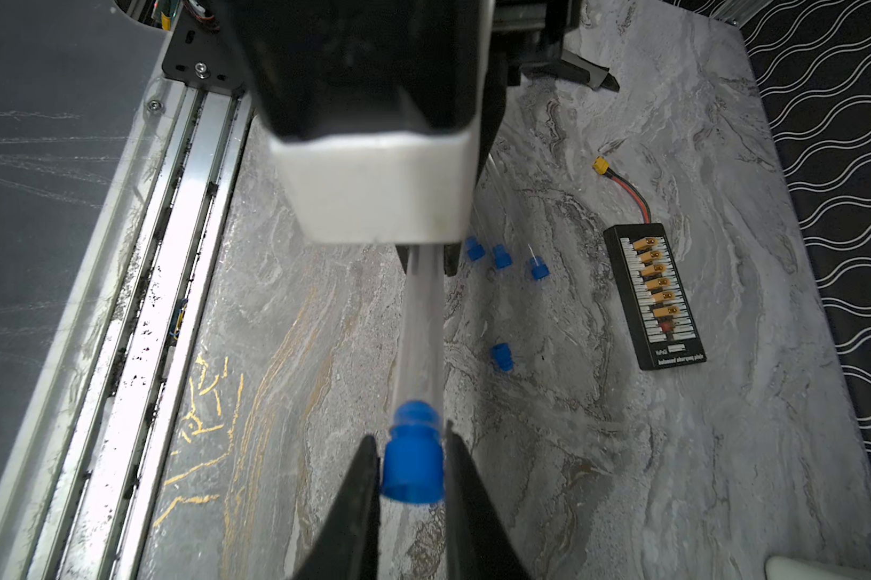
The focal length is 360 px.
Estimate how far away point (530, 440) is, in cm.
31.8
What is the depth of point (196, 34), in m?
0.342
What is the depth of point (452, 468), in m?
0.080
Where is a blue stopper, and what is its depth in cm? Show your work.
Pixel: (413, 456)
Endpoints: (385, 452), (442, 452)
Size in pixels = 442 - 385 = 57 px
Physical size ≈ 1.4 cm
Depth = focal length × physical size / size in pixels = 360 × 1.4 / 57 = 8.8 cm
